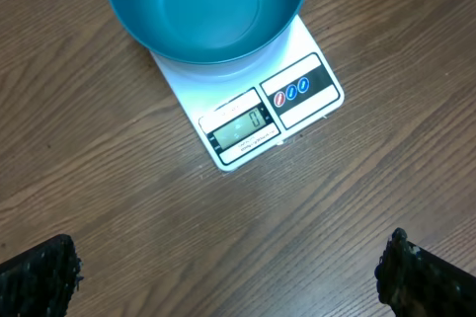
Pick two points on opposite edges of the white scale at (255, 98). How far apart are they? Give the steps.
Real span ≈ 15.2 cm
Edge pixels: (187, 115), (315, 42)
Apparent span = √((315 - 187)² + (115 - 42)²) = 147 px
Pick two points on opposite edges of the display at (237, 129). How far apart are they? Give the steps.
Real span ≈ 5.1 cm
Edge pixels: (218, 141), (261, 116)
Apparent span = √((261 - 218)² + (141 - 116)²) = 50 px
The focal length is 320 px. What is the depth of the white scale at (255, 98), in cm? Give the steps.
Distance = focal length × real span / apparent span = 320 × 15.2 / 147 = 33.1 cm
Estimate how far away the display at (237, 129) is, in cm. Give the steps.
Distance = focal length × real span / apparent span = 320 × 5.1 / 50 = 32.6 cm
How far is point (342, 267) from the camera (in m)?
0.34
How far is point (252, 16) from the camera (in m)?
0.32
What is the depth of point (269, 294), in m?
0.33
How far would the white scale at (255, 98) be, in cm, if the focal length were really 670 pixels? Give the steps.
Distance = focal length × real span / apparent span = 670 × 15.2 / 147 = 69.3 cm
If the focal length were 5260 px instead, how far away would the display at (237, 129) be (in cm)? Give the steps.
Distance = focal length × real span / apparent span = 5260 × 5.1 / 50 = 536.5 cm
